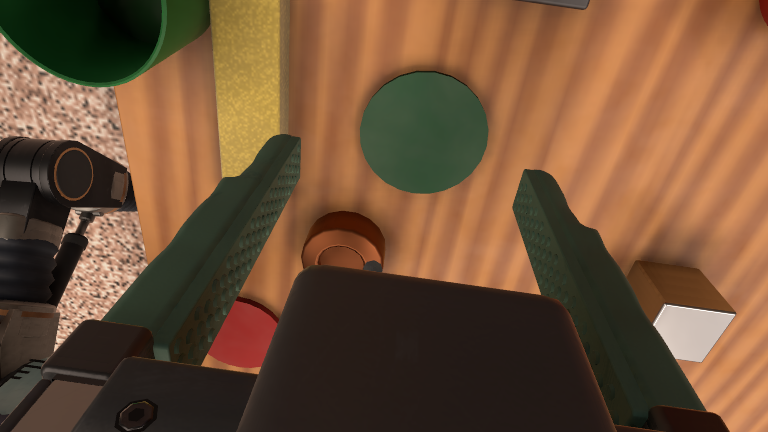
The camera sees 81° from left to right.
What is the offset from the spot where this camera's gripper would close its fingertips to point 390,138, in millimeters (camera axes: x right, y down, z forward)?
(-5, -30, 101)

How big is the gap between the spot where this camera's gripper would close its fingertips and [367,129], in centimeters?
10.7

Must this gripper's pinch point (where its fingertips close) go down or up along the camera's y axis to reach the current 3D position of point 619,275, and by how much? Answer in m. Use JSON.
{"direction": "down", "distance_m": 0.031}

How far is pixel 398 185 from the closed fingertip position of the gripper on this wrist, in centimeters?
11.7

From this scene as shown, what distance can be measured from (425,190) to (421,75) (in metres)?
0.072

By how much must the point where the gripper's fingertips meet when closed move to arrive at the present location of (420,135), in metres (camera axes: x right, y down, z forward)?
(0.012, -0.032, 0.099)

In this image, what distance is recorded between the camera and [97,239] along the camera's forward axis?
133.1 centimetres

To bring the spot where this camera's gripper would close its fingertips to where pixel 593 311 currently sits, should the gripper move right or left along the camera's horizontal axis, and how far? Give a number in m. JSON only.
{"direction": "right", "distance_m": 0.037}

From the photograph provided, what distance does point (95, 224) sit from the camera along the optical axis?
130.3 centimetres

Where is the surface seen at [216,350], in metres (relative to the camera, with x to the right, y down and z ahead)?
(-0.140, 0.112, 0.376)

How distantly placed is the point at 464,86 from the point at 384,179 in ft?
0.242

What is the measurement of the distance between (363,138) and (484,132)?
71 millimetres

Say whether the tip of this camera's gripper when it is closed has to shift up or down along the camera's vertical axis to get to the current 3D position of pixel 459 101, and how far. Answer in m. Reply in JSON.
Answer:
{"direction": "up", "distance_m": 0.049}

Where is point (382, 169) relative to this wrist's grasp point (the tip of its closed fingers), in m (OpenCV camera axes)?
(-0.010, -0.013, 0.112)

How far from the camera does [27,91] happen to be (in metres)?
1.108

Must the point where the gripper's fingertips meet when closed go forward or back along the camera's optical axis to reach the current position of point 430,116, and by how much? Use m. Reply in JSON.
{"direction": "forward", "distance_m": 0.092}

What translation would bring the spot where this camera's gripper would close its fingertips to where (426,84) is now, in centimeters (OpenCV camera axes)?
(1.4, -5.7, 8.3)

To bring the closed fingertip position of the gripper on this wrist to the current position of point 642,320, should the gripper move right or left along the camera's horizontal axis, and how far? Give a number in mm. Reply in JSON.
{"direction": "right", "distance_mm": 47}

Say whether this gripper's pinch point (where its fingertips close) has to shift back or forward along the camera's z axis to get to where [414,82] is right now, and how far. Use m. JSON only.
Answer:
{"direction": "forward", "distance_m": 0.083}

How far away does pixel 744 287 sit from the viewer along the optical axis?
0.314 meters
